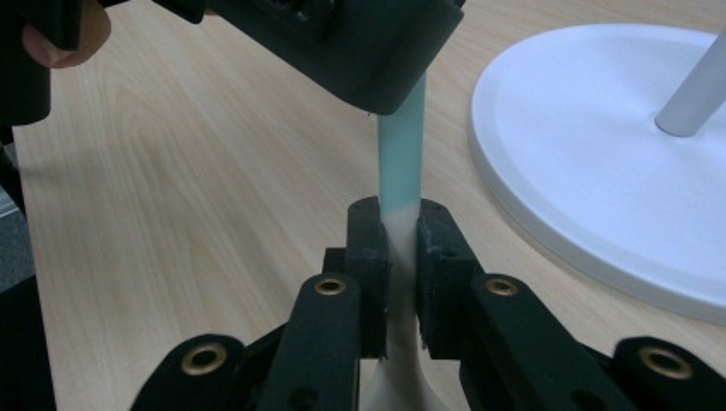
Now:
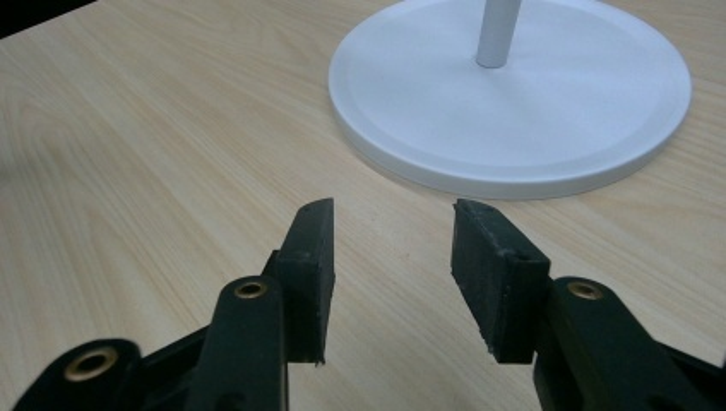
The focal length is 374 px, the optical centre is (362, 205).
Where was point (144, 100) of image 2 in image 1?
[250, 104]
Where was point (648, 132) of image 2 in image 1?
out of view
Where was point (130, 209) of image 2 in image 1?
[239, 242]
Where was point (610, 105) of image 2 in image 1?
out of view
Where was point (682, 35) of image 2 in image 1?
out of view
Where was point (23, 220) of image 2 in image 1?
[119, 232]
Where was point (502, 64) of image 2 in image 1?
[690, 134]
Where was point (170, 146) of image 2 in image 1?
[281, 168]
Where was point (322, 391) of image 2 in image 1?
out of view
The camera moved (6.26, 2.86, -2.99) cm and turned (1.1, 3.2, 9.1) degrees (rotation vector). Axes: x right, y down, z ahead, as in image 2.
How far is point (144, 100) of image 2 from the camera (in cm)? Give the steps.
In image 1: (250, 104)
Lens distortion: small
With the camera's turn undone = (250, 104) rotated by (-1.1, -3.2, -9.1) degrees = (213, 131)
Parallax in x = 213 − 144 = 69 px
Pixels from centre = 213 − 362 = -149 px
Depth = (focal length × move right − pixels from centre × move ahead) / parallax = (374 × 6.26 − (-149) × (-2.99)) / 69 = (2341.24 − 445.51) / 69 = 1895.73 / 69 = 27.5 cm
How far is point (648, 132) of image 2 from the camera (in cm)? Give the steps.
In image 1: out of view, so can't triangulate
Estimated depth ≈ 18.2 cm
